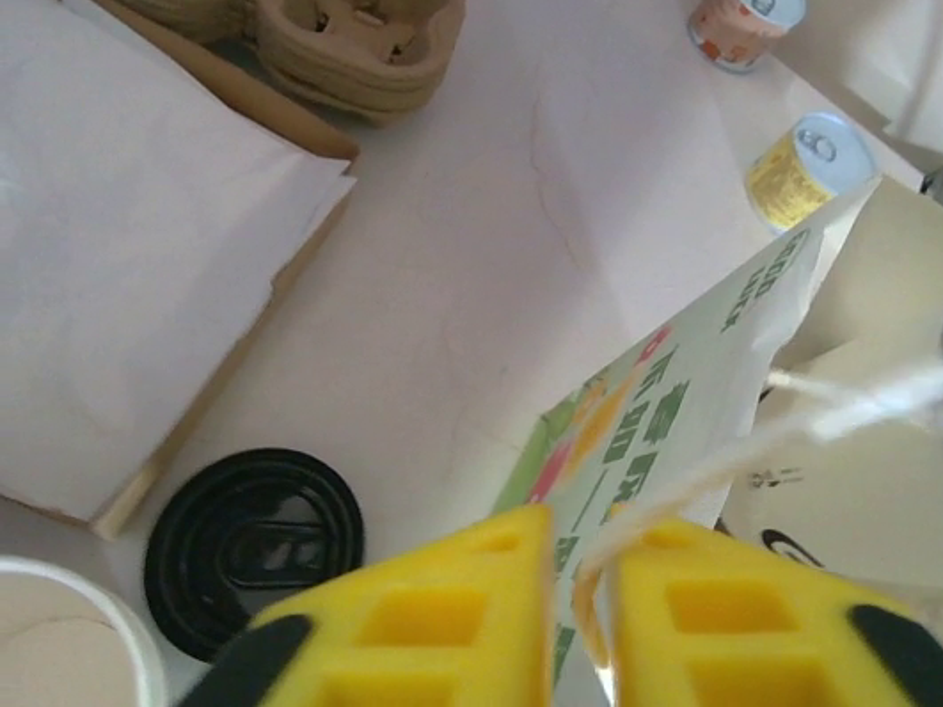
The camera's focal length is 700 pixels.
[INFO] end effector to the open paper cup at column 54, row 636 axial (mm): 104
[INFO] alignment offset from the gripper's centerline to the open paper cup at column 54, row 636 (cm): left 19.4, then down 15.9
